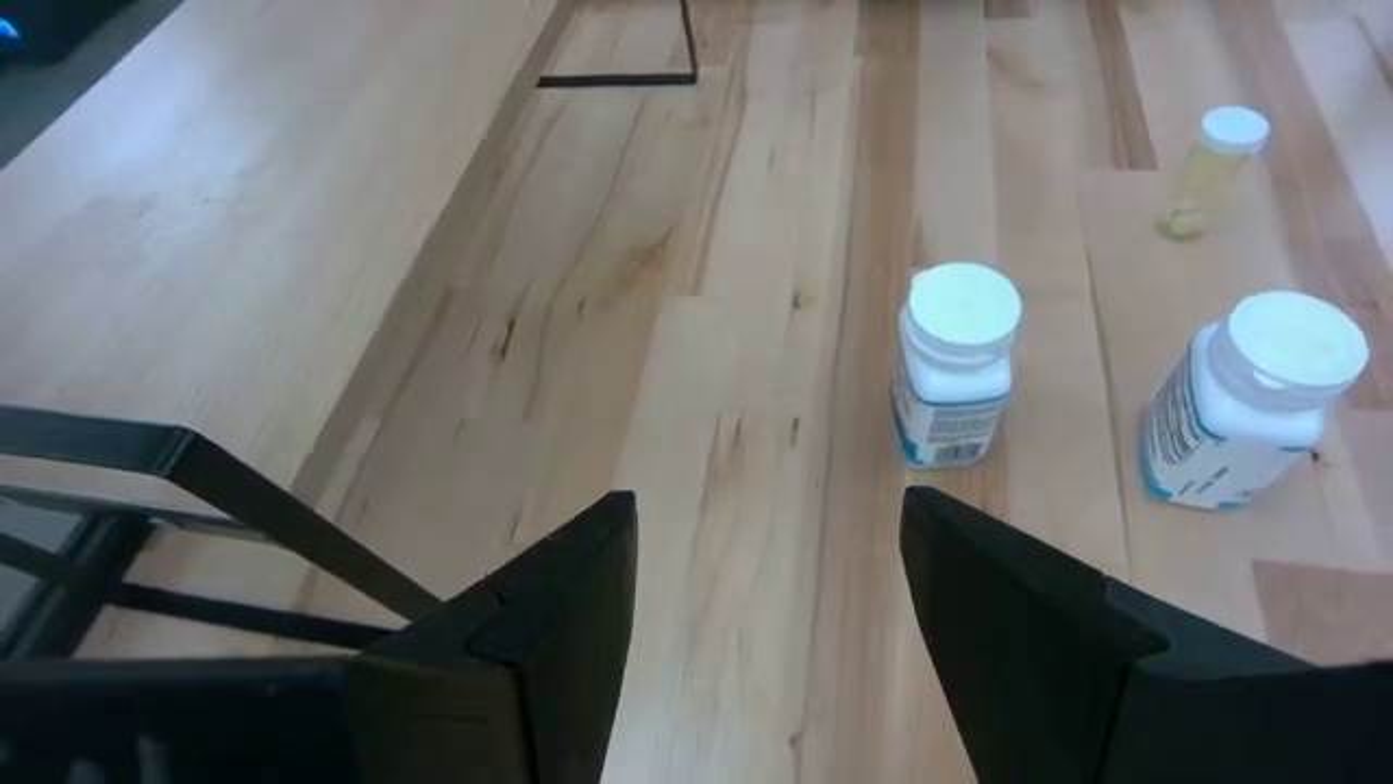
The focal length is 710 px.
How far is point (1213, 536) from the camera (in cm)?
27.6
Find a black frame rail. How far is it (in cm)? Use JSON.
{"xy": [166, 454], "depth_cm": 14.2}
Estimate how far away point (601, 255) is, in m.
0.407
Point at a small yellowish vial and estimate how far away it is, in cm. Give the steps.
Position in the image: (1235, 129)
Endpoints: (1180, 238), (1245, 108)
Span in pixels = sqrt((1245 - 1180)^2 + (238 - 108)^2) = 145 px
Actual span ≈ 6.5 cm
Depth = focal length * actual span / span in pixels = 710 * 6.5 / 145 = 31.8 cm
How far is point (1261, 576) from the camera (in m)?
0.265
